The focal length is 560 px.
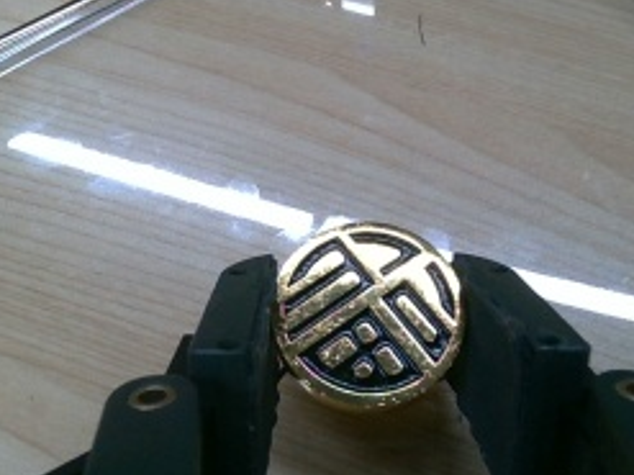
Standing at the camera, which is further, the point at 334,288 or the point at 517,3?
the point at 517,3

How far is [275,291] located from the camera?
90mm

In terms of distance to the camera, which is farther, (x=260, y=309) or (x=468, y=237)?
(x=468, y=237)

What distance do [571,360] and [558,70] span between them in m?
0.106

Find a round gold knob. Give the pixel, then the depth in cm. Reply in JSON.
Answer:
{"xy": [368, 337], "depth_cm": 8.6}

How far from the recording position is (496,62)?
15.1 centimetres

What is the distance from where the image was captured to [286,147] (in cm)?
14.2

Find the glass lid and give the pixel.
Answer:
[160, 106]

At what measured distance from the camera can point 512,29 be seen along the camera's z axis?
0.513ft

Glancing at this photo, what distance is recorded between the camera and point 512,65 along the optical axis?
0.151 m

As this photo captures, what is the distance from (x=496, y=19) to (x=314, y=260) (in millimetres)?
106

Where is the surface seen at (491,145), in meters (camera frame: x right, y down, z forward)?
(0.044, -0.023, 0.141)

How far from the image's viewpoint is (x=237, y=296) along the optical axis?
8.4cm

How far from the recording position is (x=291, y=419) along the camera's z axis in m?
0.114

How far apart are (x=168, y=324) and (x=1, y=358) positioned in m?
0.037

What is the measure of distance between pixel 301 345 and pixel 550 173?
0.279 feet

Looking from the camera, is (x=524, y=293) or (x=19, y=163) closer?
(x=524, y=293)

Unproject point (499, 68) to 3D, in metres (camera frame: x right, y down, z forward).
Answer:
(0.049, -0.045, 0.151)

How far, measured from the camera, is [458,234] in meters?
0.131
